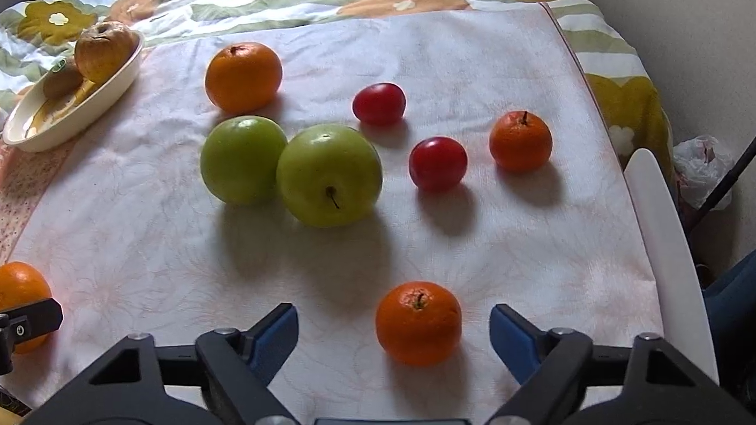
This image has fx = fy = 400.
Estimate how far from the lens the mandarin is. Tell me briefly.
I'd estimate 15.7 cm.
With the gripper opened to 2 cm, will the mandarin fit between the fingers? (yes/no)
No.
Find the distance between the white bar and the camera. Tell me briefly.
17.0 cm from the camera.
